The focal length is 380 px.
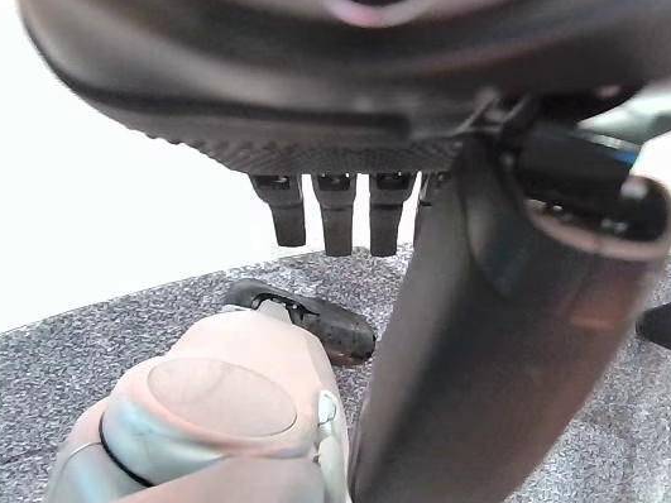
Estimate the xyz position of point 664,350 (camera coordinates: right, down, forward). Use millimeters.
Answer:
(481, 145, 540)

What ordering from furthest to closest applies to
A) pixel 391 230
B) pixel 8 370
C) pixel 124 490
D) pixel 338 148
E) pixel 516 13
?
pixel 8 370 > pixel 391 230 > pixel 124 490 > pixel 338 148 > pixel 516 13

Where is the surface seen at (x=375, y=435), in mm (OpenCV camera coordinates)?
(9, 41, 82)

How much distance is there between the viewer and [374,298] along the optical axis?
483 mm

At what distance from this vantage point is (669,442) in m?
0.525

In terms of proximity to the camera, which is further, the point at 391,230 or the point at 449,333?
the point at 391,230

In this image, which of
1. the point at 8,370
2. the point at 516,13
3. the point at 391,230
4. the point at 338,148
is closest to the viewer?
the point at 516,13

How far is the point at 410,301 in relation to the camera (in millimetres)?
72

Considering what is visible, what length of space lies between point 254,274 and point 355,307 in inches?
5.13

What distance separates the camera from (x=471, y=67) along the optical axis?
48 mm

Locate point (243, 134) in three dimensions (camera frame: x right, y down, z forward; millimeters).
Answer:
(-15, -19, 66)

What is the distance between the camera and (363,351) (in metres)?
0.453

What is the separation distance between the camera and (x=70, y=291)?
440 mm

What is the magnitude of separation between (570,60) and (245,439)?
14.7cm

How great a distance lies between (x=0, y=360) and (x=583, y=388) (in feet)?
1.799

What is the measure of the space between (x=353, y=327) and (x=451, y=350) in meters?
0.394

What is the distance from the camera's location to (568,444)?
50.1cm

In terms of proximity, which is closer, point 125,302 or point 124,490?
point 124,490

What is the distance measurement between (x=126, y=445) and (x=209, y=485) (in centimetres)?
3.9

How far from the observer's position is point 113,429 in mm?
136

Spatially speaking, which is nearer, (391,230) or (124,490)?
(124,490)

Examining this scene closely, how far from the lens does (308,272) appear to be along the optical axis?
0.476m

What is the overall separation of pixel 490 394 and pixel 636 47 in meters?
0.052
